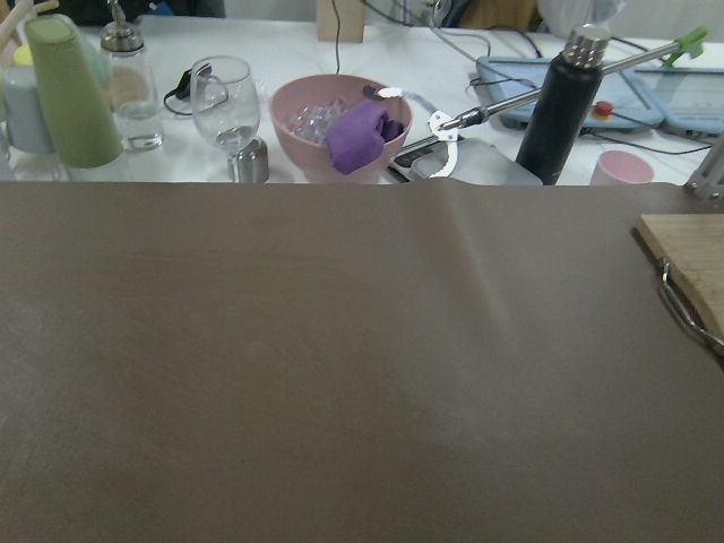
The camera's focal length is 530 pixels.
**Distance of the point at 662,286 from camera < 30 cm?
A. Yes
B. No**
B

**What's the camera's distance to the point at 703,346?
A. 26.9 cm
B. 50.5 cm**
B

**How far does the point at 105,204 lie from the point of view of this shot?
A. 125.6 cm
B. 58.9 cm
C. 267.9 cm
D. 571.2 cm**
B

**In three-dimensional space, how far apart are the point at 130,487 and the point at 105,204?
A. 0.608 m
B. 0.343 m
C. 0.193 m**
B

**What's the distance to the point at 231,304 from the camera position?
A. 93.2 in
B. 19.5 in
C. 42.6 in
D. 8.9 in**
B

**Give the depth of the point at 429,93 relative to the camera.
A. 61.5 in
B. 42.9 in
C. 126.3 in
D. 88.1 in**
B

